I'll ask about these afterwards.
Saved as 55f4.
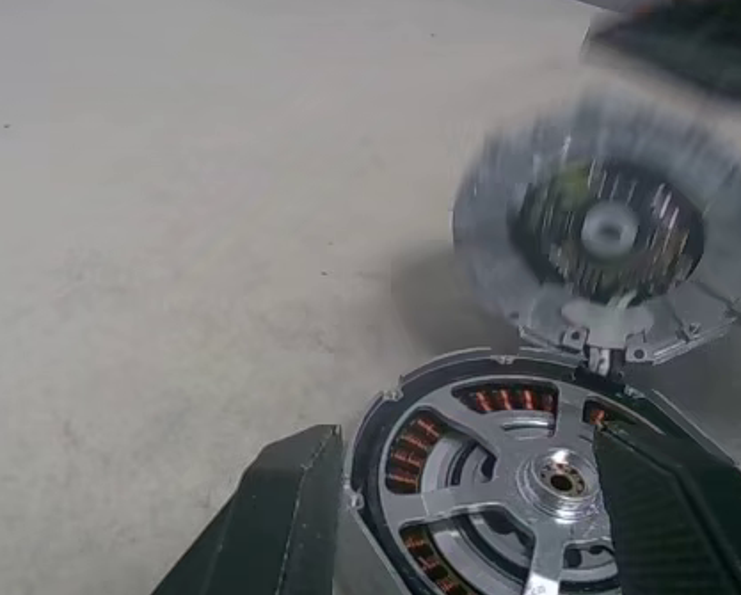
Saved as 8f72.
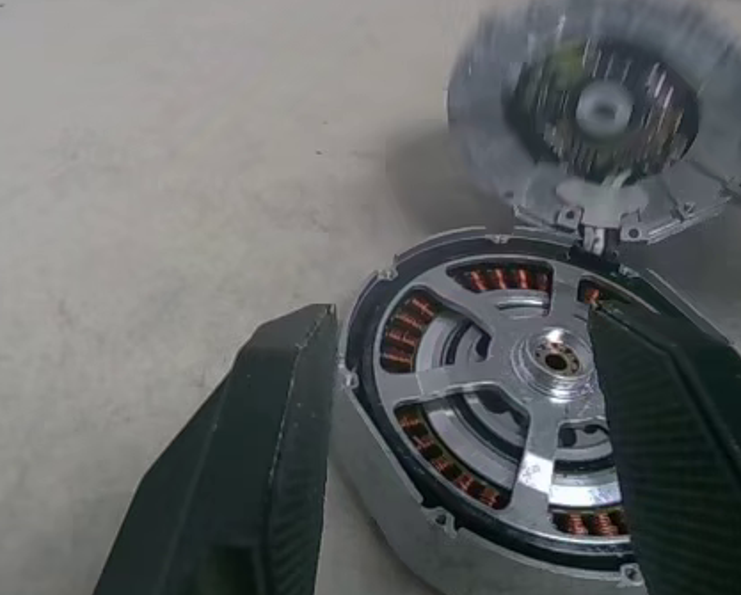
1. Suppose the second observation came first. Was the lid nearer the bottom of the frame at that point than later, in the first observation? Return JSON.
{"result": "no"}
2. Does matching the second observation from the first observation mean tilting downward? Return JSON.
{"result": "yes"}
